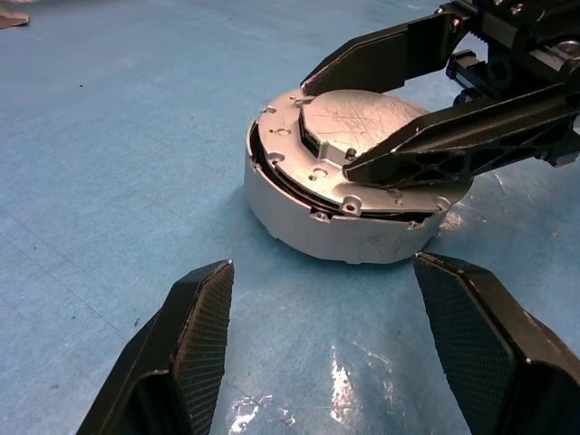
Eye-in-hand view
Next: depth of the point at (551, 278) minus depth of the point at (62, 346). Tell me briefly.
1.6 in behind.
Tell me the distance between the camera and the point at (210, 232). Tell me briefly.
Depth: 6.4 in.
For the point at (40, 134) and the point at (151, 416), how much farther from the camera is the first? Tell me briefly.
Roughly 5.6 in.
How far into the scene is the point at (118, 221), counting from the camera? Tell me briefly.
That's 6.4 in.
